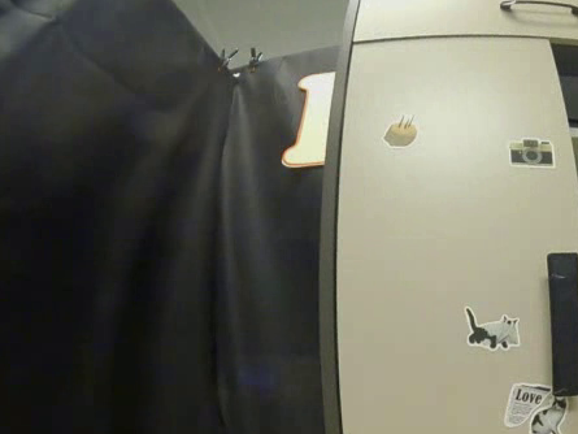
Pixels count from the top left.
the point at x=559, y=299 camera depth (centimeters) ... 28.5
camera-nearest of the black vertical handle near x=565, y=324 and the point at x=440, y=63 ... black vertical handle near x=565, y=324
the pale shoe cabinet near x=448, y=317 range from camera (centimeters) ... 34.5
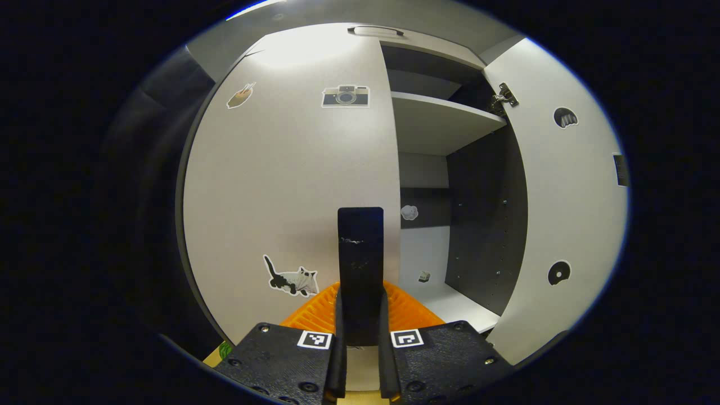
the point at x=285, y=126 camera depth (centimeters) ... 15.1
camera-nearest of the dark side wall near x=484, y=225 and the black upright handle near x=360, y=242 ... black upright handle
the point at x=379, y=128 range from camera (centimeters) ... 15.7
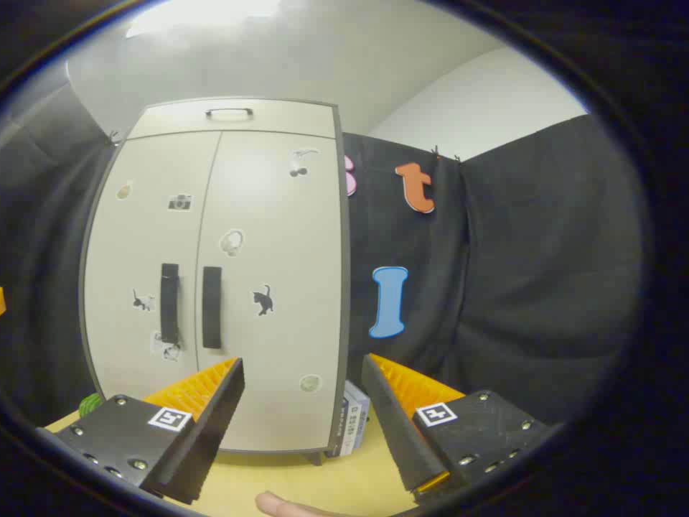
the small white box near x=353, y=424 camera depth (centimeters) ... 46.6
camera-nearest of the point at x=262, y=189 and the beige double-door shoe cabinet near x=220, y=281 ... beige double-door shoe cabinet near x=220, y=281
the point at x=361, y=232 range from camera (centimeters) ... 85.6
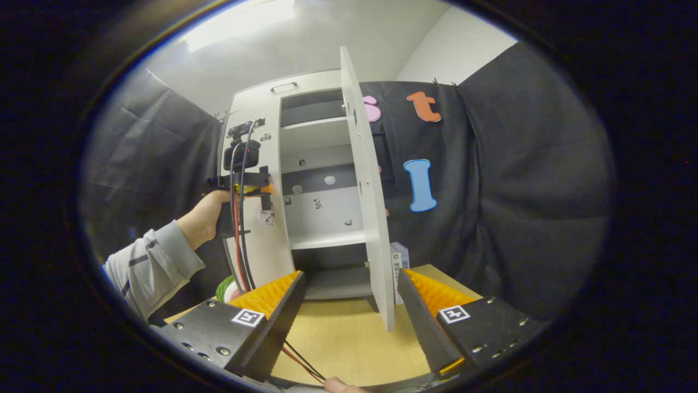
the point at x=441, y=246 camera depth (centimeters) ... 56.8
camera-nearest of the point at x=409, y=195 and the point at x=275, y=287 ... point at x=275, y=287
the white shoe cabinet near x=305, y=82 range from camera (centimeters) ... 37.3
